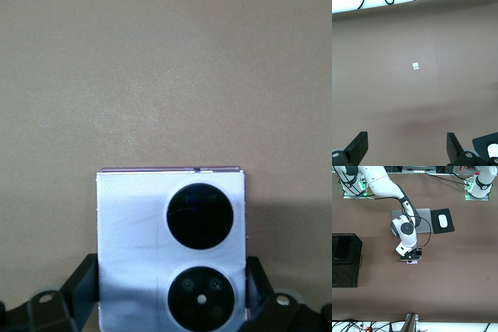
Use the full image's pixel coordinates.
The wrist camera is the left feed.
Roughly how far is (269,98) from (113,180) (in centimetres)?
9.4

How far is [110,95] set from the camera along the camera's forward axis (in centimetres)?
16.1

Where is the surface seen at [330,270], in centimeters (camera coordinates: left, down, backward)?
(-8.9, 5.7, -14.3)

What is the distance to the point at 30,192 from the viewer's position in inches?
6.56

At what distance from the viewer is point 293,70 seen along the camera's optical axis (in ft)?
0.484

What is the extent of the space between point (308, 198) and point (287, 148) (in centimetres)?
2.9

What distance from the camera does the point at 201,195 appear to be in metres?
0.132

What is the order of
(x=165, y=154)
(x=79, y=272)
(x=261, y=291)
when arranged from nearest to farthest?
(x=261, y=291)
(x=79, y=272)
(x=165, y=154)

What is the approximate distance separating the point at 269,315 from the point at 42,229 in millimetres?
128

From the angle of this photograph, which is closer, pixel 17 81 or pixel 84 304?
pixel 84 304

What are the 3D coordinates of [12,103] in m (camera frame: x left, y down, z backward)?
(0.088, -0.036, -0.169)

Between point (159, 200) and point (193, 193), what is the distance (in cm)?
1.7

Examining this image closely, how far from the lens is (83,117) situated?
16.3 cm

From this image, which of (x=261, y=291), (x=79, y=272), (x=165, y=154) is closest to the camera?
(x=261, y=291)

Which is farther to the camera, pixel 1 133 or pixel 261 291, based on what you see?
pixel 1 133

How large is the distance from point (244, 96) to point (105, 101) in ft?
0.254

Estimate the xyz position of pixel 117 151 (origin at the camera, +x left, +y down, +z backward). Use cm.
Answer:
(2.7, -0.8, -16.0)

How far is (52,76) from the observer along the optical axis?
0.166 m

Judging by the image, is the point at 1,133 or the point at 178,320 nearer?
the point at 178,320

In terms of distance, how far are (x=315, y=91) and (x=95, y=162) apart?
0.421ft

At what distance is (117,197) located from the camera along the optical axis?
0.138 metres

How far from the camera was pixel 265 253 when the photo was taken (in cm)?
14.8

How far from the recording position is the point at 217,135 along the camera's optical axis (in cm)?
15.3
